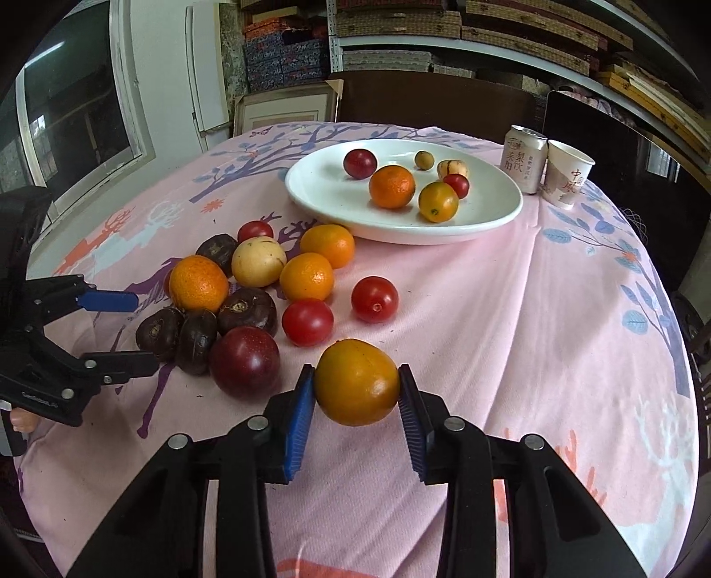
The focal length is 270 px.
Query: Which is closer: point (290, 443), the yellow-orange fruit located at (355, 383)?
Result: Point (290, 443).
Query: What distance is the white plate located at (399, 231) from the camera at? No need to be exact. Spell it out.
Result: Nineteen centimetres.
Query: Is the drink can located at (527, 164) farther from the camera than point (176, 182)?
Result: No.
Query: Distance to point (397, 259) exceeds distance to point (170, 360) by how much? No need to be exact. Spell it out.
Result: Six centimetres.
Query: How far apart are the paper cup located at (569, 180) and point (170, 360) in real space, point to point? No need to be exact. Spell it out.
Result: Forty-six centimetres.
Query: What's the z-distance of the paper cup located at (569, 180) from the camera? No need to be exact. Spell it out.
Result: Twenty-five centimetres.
Query: Work out which of point (557, 401) and point (404, 270) is closer to the camera.
Result: Point (557, 401).
